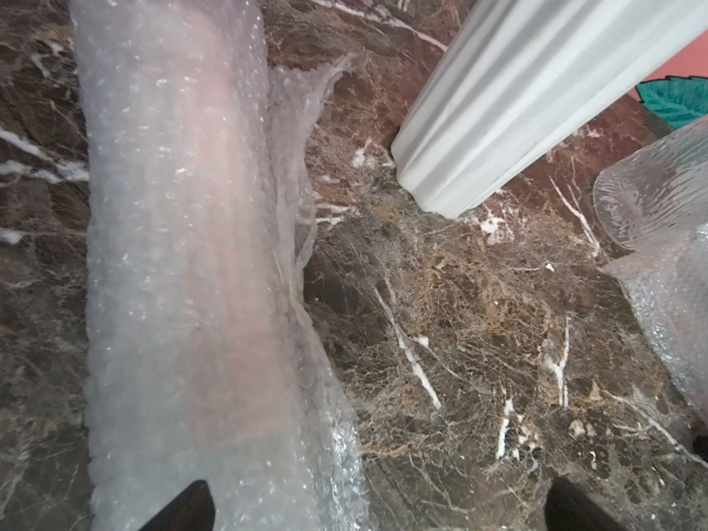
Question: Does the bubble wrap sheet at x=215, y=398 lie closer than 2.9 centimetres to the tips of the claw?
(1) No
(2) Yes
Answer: 1

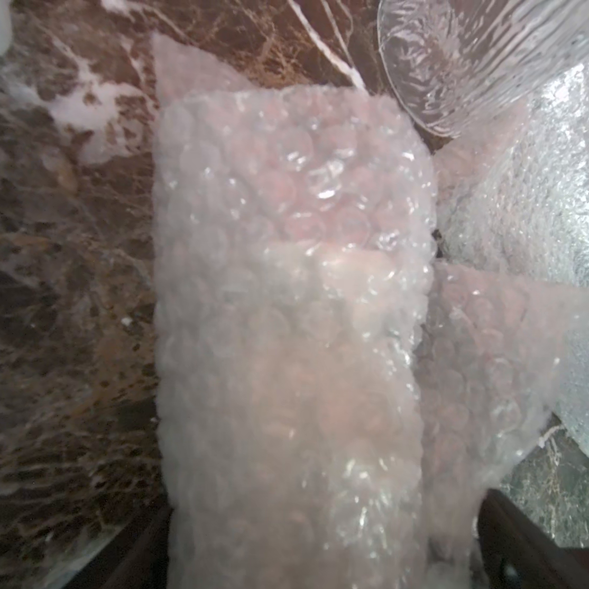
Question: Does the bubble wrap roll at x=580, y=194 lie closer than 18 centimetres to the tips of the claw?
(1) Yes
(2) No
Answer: 2

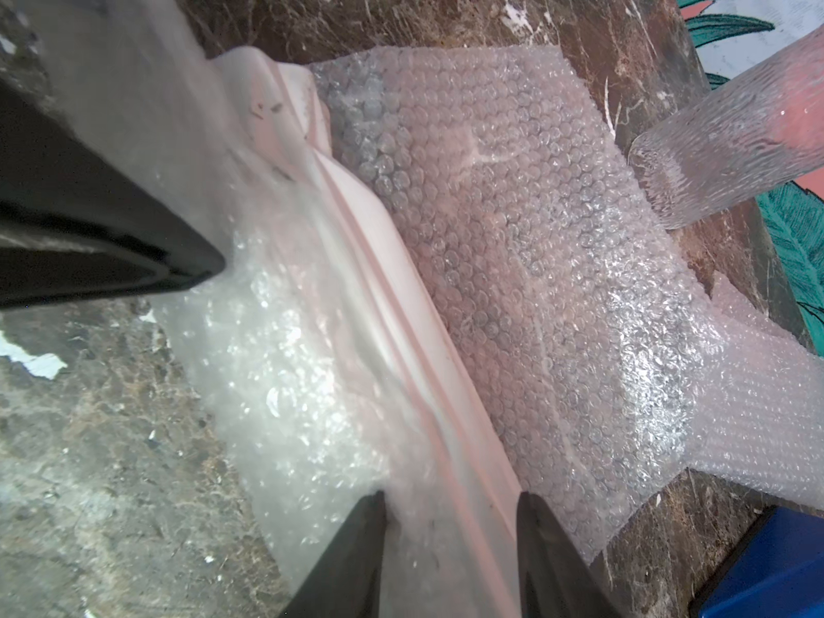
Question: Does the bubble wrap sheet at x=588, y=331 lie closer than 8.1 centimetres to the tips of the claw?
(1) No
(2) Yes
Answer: 1

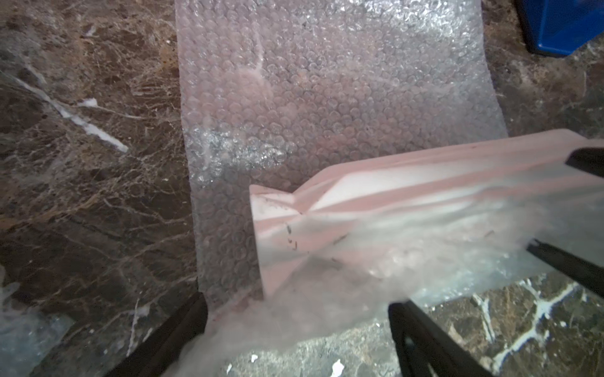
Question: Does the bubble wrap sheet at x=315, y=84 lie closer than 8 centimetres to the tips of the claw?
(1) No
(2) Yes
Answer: 1

